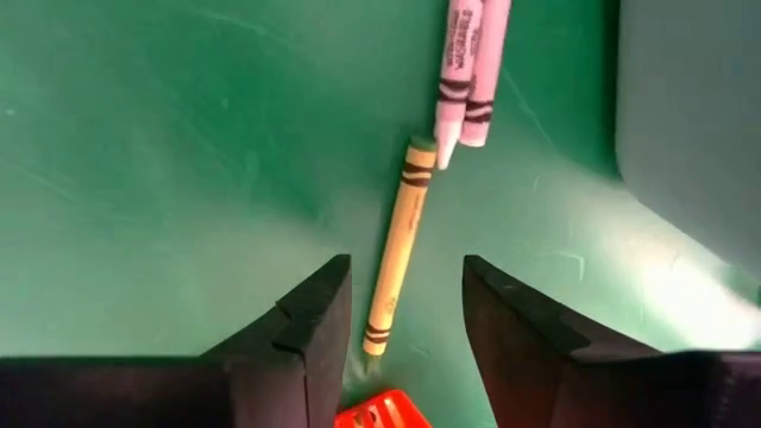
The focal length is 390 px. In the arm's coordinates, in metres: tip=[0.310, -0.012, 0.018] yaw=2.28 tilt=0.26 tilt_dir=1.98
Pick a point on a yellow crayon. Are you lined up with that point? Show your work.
Yellow crayon: pixel (398, 243)
Spot straight below the gripper: (394, 245)
Gap right in the image ~ 0.001 m
Gap up in the image ~ 0.000 m
Image right, in the arm's axes = (cos(yaw), sin(yaw)) = (cos(2.28), sin(2.28)) = (-0.651, 0.759)
Image up, in the arm's axes = (-sin(yaw), cos(yaw)) = (-0.759, -0.651)
Move = gap right * image right + gap up * image up = 0.001 * (-0.651, 0.759) + 0.000 * (-0.759, -0.651) = (-0.001, 0.001) m
New position = tip + move = (0.310, -0.012) + (-0.001, 0.001) = (0.309, -0.011) m
Distance to move = sqrt((-0.001)**2 + 0.001**2) = 0.001 m
Lined up (within 0.02 m)? 0.001 < 0.02, so yes
